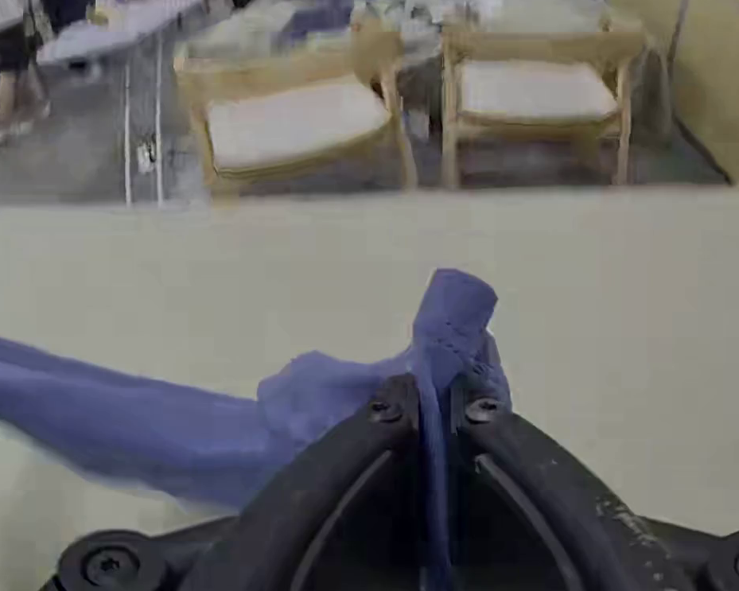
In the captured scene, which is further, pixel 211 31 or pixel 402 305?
pixel 211 31

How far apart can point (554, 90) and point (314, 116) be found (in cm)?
69.8

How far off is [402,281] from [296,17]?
1533 millimetres

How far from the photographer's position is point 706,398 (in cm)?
43.9

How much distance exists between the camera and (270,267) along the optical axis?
2.250 feet

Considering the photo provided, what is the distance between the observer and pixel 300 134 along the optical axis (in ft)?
3.49

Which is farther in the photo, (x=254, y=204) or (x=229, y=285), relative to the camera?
(x=254, y=204)

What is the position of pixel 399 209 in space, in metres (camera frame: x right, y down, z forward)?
(0.050, -0.145, 0.753)

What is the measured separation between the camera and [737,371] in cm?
44.9

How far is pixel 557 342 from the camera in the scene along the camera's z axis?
53.7 centimetres

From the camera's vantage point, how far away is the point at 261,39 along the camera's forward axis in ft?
5.03

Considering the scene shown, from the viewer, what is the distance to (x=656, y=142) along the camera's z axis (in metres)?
1.52

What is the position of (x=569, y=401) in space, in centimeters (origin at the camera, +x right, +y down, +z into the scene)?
(22.2, 13.0, 48.0)

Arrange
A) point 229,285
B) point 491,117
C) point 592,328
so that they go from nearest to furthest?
point 592,328, point 229,285, point 491,117

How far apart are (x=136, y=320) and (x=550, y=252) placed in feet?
2.07

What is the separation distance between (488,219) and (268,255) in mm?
359

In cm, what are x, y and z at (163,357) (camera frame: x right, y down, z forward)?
(-28.0, 9.5, 58.6)

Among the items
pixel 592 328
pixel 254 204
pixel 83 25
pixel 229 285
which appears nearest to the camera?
pixel 592 328

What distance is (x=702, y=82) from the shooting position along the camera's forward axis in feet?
4.56

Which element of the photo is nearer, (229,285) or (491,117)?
(229,285)

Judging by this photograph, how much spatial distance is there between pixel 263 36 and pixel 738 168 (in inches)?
77.03

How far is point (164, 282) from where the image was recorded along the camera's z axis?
68.3 centimetres

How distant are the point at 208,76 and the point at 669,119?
1694 mm
